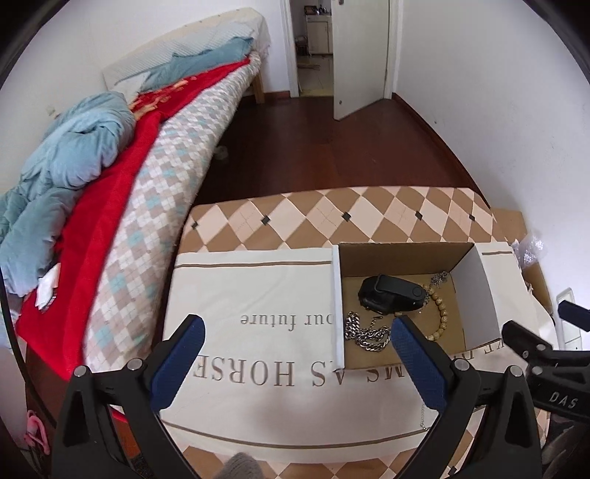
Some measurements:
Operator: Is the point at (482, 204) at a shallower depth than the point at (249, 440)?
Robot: No.
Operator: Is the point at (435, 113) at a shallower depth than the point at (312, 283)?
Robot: No.
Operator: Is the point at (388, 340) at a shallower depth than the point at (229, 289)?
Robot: Yes.
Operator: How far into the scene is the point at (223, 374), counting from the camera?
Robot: Maybe 22 cm.
